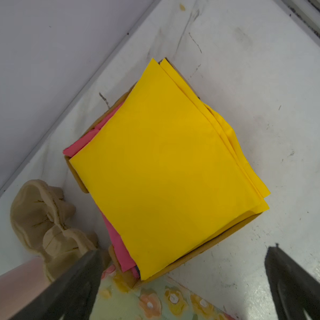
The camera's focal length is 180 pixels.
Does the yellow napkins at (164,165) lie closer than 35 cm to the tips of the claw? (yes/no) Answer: Yes
